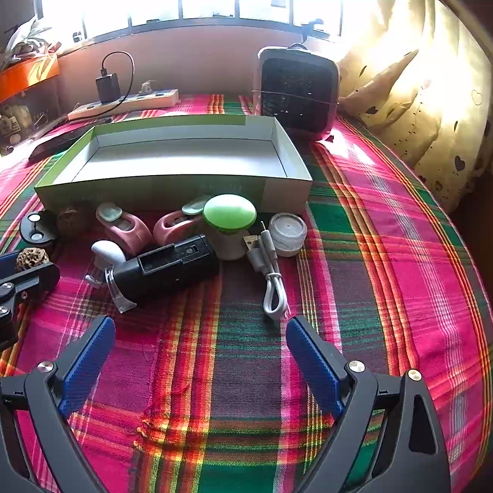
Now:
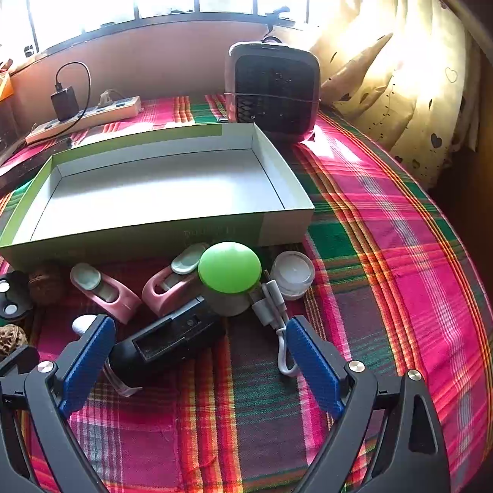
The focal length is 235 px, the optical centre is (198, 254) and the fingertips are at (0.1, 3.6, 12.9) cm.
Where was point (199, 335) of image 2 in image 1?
[195, 262]
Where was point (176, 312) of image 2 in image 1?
[179, 242]
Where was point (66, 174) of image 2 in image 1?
[103, 144]
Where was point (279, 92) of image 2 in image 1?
[300, 93]
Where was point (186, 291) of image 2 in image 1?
[190, 230]
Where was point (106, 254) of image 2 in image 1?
[128, 202]
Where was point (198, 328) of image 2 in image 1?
[195, 255]
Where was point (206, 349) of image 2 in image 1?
[199, 283]
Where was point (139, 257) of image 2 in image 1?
[156, 208]
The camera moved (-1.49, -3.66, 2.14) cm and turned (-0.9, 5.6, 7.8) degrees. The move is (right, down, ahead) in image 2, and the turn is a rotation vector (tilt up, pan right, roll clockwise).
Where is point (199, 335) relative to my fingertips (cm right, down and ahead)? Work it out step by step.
Match in image 1: (195, 262)
Lens distortion: small
Corrected for the turn = (195, 262) rotated by (0.9, -5.6, -7.8) degrees = (173, 260)
Shift in y = 260 - 335 = -75 px
Pixels from centre = 260 - 254 = 6 px
Depth = (focal length * move down - pixels from centre * move ahead) / shift = (235 * (-3.66) - 6 * 2.14) / (-75) = (-860.1 - 12.84) / (-75) = -872.94 / (-75) = 11.6 cm
Right of the camera ~ 0.0 cm
Down from the camera ~ 4.2 cm
From the fingertips = (right, down, depth) - fingertips = (0.0, 4.2, 11.6) - (0.1, 3.6, 12.9) = (-0.1, 0.6, -1.3) cm
Would closing now pinch that exact spot? yes
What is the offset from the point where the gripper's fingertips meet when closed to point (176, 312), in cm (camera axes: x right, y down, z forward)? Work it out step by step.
Match in image 1: (179, 242)
Lens distortion: small
Corrected for the turn = (179, 242) rotated by (0.9, -5.6, -7.8) degrees = (154, 242)
Shift in y = 242 - 312 = -70 px
Pixels from centre = 242 - 254 = -12 px
Depth = (focal length * move down - pixels from centre * move ahead) / shift = (235 * (-3.66) - (-12) * 2.14) / (-70) = (-860.1 - (-25.68)) / (-70) = -834.42 / (-70) = 11.9 cm
Right of the camera = (x - centre x) * depth / focal length = (176 - 198) * 11.9 / 235 = -1.1 cm
Down from the camera = (y - centre y) * depth / focal length = (312 - 254) * 11.9 / 235 = 2.9 cm
From the fingertips = (right, down, depth) - fingertips = (-1.1, 2.9, 11.9) - (0.1, 3.6, 12.9) = (-1.2, -0.7, -1.0) cm
Would closing now pinch that exact spot? yes
